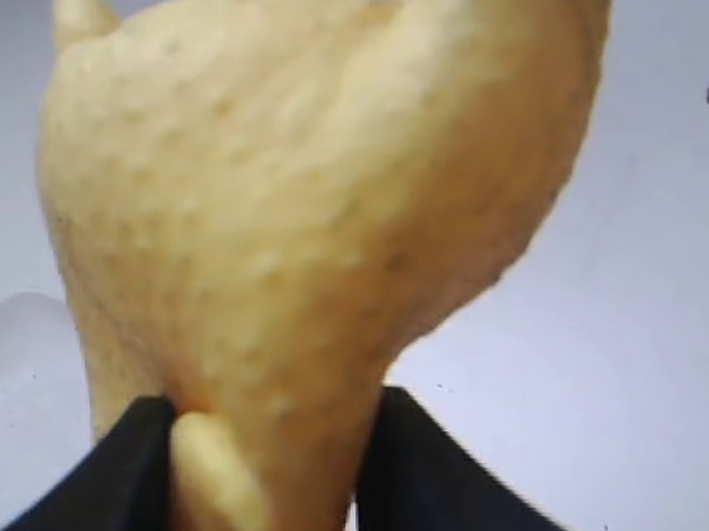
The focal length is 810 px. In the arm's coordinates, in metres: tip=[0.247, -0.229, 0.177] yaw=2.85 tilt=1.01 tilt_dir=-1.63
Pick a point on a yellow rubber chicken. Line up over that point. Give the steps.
Yellow rubber chicken: at (299, 238)
Going straight down, the gripper lands at: (273, 484)
Error right in the picture ≈ 0.019 m
Error up in the picture ≈ 0.007 m
Picture right, in the arm's axes = (cos(yaw), sin(yaw)) = (cos(2.85), sin(2.85)) = (-0.958, 0.287)
Picture up, in the arm's axes = (-sin(yaw), cos(yaw)) = (-0.287, -0.958)
Move = error right × picture right + error up × picture up = 0.019 × (-0.958, 0.287) + 0.007 × (-0.287, -0.958) = (-0.020, -0.001) m
New position = tip + move = (0.247, -0.229) + (-0.020, -0.001) = (0.227, -0.230) m
Length of the move = √((-0.020)² + (-0.001)²) = 0.02002 m
Lined up before moving (within 0.02 m)? 0.02002 ≥ 0.02, so no
